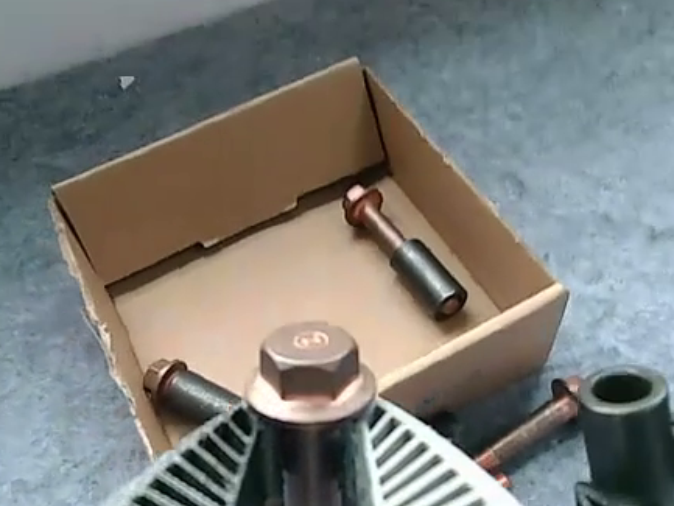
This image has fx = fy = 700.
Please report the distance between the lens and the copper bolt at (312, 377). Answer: 11.2 cm.
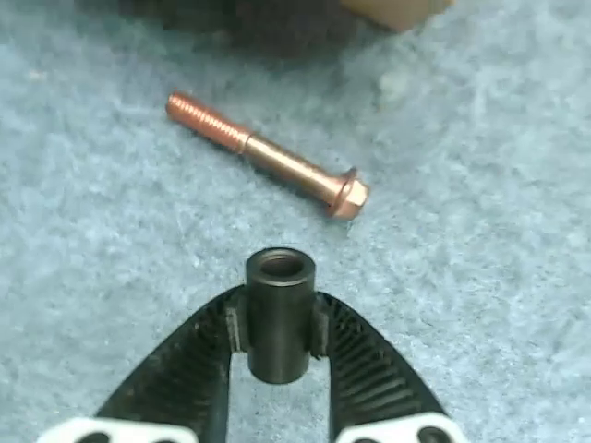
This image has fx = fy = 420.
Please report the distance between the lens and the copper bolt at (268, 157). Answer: 14.3 cm.
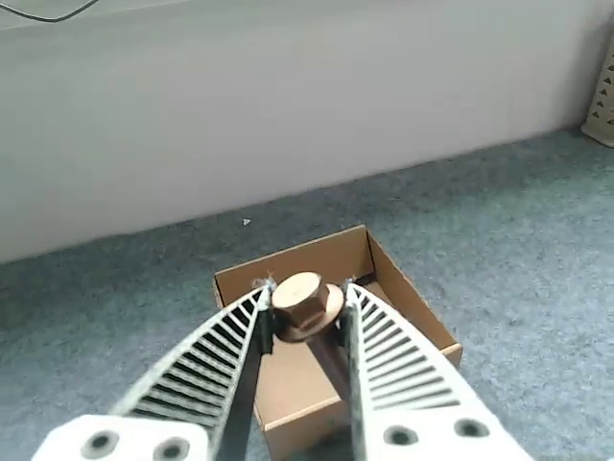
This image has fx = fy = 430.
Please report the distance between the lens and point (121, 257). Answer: 48.8 cm.
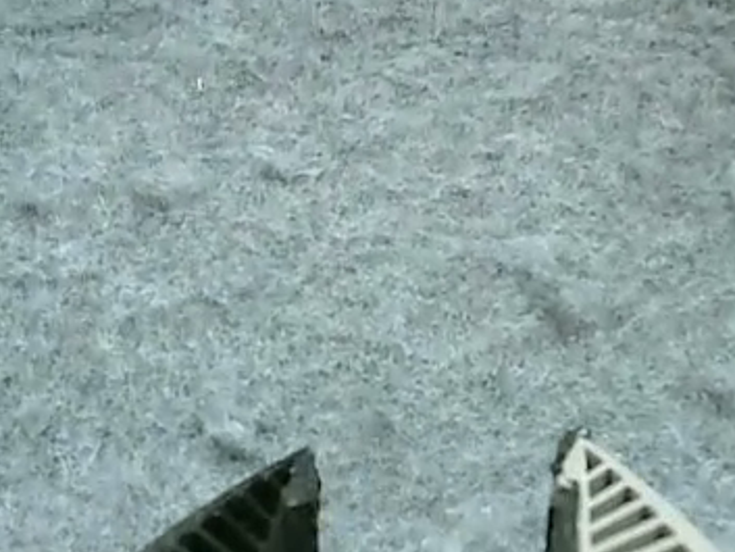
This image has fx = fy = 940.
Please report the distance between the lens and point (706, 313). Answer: 16.6 cm.
